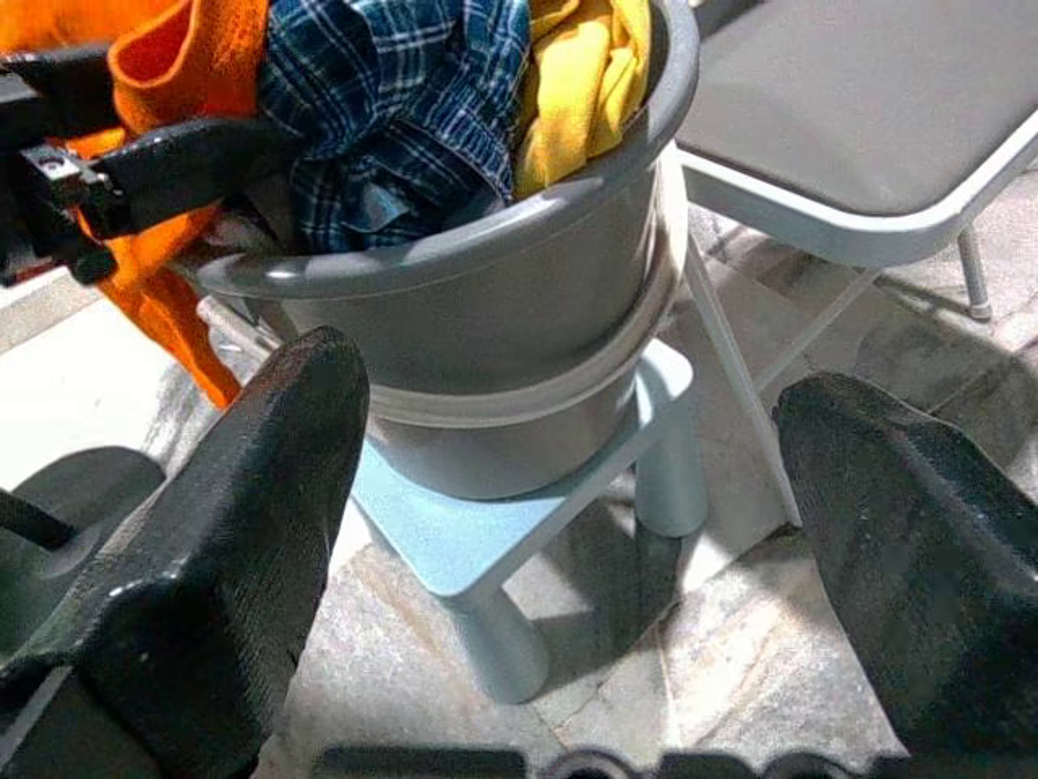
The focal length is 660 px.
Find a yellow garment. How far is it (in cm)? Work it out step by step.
Position in the image: (589, 68)
Endpoints: (524, 93), (640, 104)
Size in the image = sqrt((640 - 524)^2 + (104 - 93)^2) = 117 px
Real size: about 4.9 cm
Distance = focal length * real size / size in the image = 660 * 4.9 / 117 = 27.6 cm
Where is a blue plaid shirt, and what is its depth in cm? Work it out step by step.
Position in the image: (398, 90)
Endpoints: (279, 125), (511, 125)
Size in the image = 511 - 279 = 232 px
Real size: about 9.4 cm
Distance = focal length * real size / size in the image = 660 * 9.4 / 232 = 26.7 cm
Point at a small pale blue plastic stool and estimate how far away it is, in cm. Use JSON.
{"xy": [463, 547], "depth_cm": 53.9}
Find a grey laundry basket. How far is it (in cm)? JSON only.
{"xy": [495, 304], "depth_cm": 29.7}
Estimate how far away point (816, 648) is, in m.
0.711
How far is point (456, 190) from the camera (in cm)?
28.2
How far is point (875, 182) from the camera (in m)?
0.493
